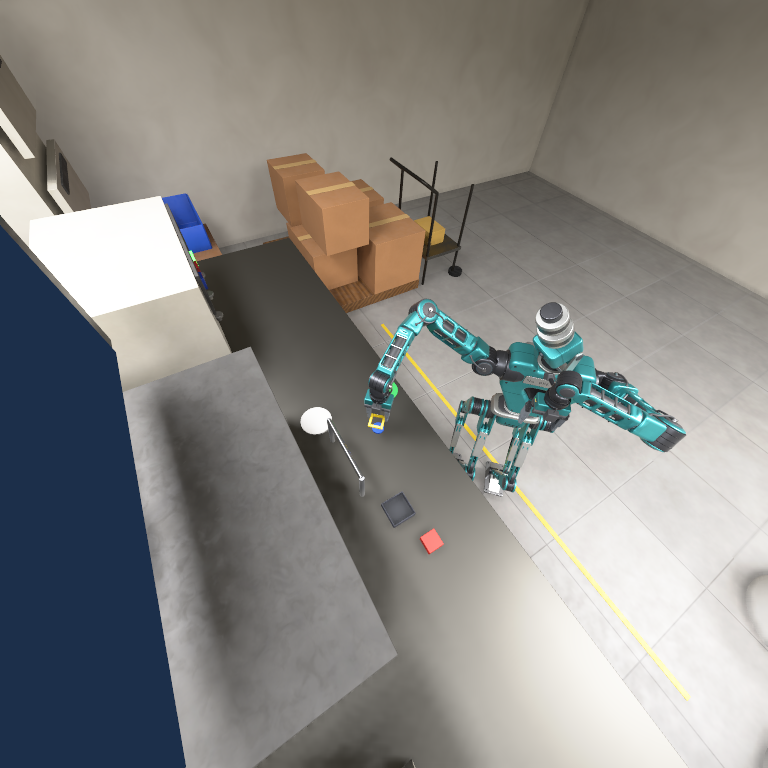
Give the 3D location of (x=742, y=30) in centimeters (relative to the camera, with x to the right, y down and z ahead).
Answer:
(307.7, -303.5, 285.2)

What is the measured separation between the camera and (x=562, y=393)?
0.91 m

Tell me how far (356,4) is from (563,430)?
147.07 inches

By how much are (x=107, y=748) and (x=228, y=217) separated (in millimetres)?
3858

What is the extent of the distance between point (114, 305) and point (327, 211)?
157.7 centimetres

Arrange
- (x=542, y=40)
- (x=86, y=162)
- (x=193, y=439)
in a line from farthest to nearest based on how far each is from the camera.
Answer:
1. (x=542, y=40)
2. (x=86, y=162)
3. (x=193, y=439)

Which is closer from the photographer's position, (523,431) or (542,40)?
(523,431)

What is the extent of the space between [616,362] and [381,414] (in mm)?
2409

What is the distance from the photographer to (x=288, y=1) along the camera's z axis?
248.9 cm

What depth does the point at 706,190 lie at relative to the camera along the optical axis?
3428 millimetres

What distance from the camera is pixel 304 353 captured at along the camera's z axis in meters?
1.55

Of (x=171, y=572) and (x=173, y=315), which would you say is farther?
(x=173, y=315)

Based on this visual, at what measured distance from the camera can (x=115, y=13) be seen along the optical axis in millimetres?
2136

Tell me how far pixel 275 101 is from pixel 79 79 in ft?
4.39

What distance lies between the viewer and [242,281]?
6.044 feet

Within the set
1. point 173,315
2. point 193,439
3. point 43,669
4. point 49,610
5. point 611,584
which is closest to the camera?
point 43,669

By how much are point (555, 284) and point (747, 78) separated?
2.28 meters

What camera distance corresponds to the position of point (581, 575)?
181.8 centimetres

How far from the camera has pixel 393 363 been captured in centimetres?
108.3

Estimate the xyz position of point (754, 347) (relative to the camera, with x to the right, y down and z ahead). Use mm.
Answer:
(3275, -323, 2937)

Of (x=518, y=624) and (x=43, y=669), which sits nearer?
(x=43, y=669)

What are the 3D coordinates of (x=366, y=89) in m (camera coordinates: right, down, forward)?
(-0.166, -2.796, 3.155)

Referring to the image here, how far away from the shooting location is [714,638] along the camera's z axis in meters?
1.68
